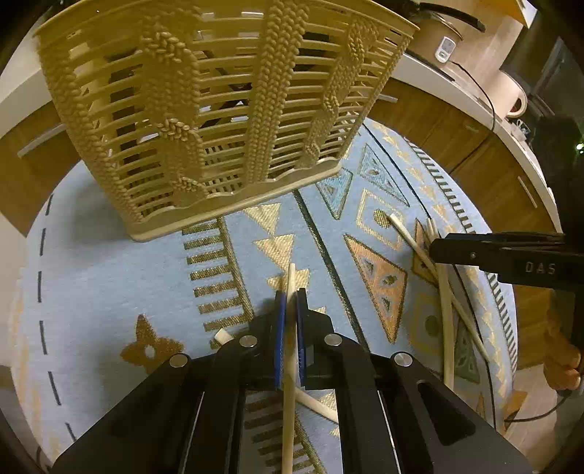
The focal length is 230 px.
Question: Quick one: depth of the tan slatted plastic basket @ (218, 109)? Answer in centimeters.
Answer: The tan slatted plastic basket @ (218, 109) sits about 7.9 centimeters away.

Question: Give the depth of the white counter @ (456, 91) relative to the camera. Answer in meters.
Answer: Depth: 0.308 meters.

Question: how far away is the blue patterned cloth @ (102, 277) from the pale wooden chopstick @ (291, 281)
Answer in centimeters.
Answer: Approximately 13.0 centimeters.

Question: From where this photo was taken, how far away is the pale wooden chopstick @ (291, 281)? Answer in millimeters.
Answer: Depth: 135 millimeters.

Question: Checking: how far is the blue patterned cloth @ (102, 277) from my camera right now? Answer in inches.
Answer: Around 4.3 inches.

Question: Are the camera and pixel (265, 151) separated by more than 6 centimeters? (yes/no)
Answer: Yes.

